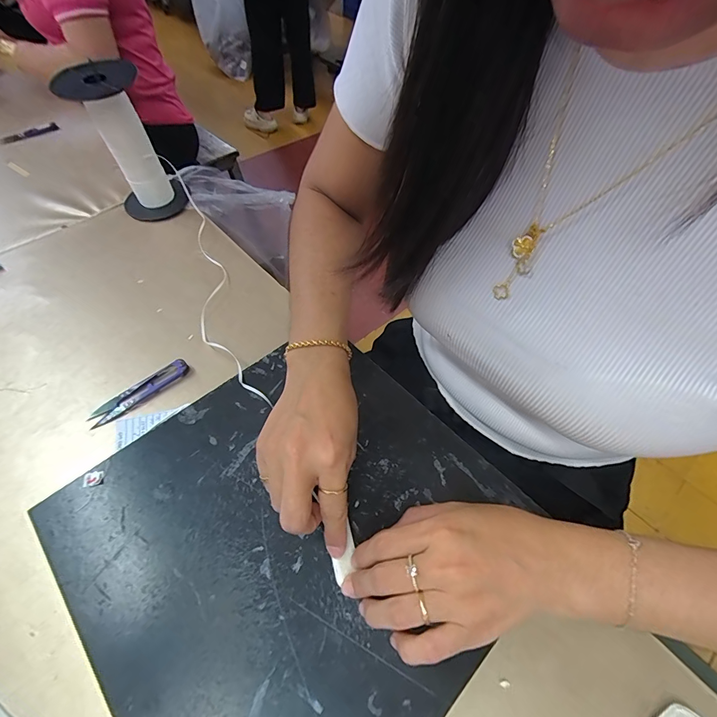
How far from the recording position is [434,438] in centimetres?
34.3

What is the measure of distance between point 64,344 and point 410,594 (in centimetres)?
43.8

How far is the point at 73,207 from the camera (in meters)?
0.57

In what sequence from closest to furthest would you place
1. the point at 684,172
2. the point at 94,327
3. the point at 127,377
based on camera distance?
the point at 684,172 → the point at 127,377 → the point at 94,327

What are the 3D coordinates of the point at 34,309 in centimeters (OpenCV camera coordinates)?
(-37.9, -5.7, 44.2)

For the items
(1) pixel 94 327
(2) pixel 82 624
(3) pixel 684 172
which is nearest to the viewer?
(3) pixel 684 172

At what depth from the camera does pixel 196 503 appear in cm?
30.4

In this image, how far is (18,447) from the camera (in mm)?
348

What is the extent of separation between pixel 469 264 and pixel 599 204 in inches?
2.79

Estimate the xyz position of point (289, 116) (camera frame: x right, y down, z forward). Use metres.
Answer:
(-0.409, -1.429, 2.225)

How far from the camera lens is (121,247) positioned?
0.53 meters

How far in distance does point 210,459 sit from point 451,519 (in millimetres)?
205

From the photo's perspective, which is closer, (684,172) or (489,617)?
(684,172)

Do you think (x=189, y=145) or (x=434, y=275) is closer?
(x=434, y=275)

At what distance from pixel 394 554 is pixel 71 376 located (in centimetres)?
37.4

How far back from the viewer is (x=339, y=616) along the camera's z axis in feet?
0.86

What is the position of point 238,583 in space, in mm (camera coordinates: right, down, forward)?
(-87, 162, 272)

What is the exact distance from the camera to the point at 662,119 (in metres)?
0.15

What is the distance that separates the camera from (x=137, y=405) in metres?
0.38

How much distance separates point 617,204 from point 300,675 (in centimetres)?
32.2

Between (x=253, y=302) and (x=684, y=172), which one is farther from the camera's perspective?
(x=253, y=302)

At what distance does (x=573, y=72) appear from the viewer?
0.528 ft

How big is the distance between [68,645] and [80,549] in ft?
0.20
